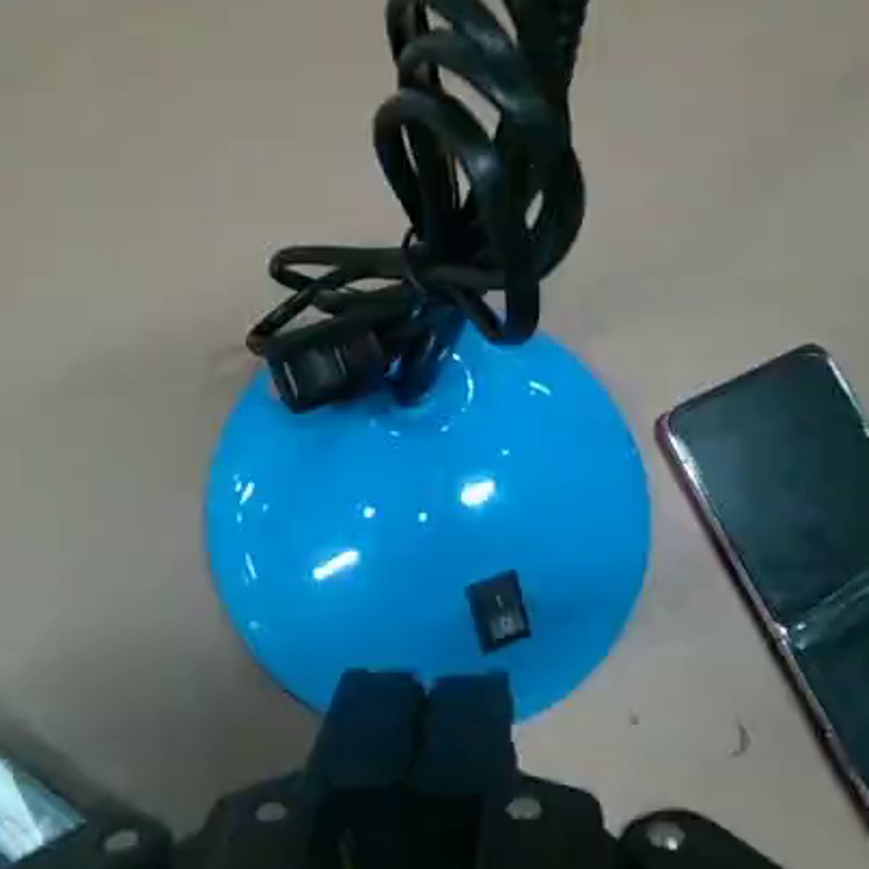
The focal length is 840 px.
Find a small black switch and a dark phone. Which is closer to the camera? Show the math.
Small black switch: pixel (497, 613), depth ≈ 22.8 cm
Dark phone: pixel (859, 602), depth ≈ 28.1 cm
Depths: 22.8 < 28.1
Closer to the camera: small black switch
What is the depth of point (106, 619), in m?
0.241
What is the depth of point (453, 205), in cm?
14.9
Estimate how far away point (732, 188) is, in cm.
32.1
